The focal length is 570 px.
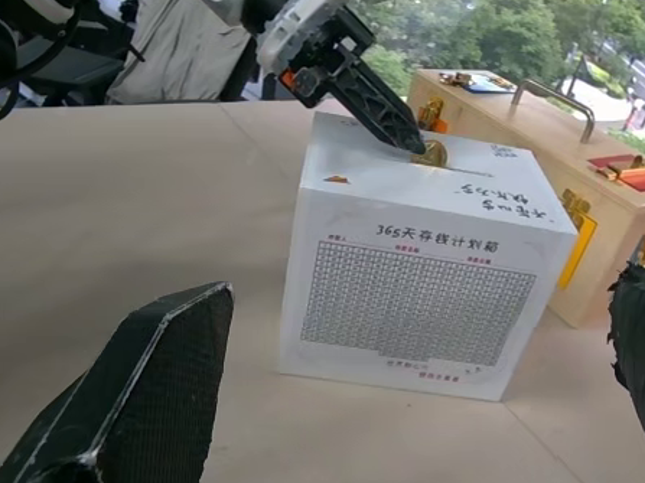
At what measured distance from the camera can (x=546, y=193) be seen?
0.36 metres

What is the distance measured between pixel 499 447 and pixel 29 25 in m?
0.38

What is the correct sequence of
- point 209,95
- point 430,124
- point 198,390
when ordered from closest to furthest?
point 198,390
point 430,124
point 209,95

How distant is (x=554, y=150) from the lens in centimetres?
47.3

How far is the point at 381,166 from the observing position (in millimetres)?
359

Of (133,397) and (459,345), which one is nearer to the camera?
(133,397)

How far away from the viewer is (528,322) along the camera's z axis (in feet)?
1.18

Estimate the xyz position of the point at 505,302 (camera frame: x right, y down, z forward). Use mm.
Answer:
(116, 38, 353)

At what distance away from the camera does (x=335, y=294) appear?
0.36 metres

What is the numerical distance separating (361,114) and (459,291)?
13.1 cm

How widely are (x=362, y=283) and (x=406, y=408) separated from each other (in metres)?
0.10

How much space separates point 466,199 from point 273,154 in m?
0.37

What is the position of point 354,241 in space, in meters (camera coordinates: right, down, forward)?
(0.019, 0.000, 0.339)

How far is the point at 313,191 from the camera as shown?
32.7 centimetres

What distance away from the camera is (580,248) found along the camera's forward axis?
46.2 cm

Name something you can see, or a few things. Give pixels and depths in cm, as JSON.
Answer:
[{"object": "coin", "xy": [430, 154], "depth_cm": 38.4}]

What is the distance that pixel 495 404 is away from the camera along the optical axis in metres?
0.40

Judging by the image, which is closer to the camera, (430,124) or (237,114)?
(430,124)
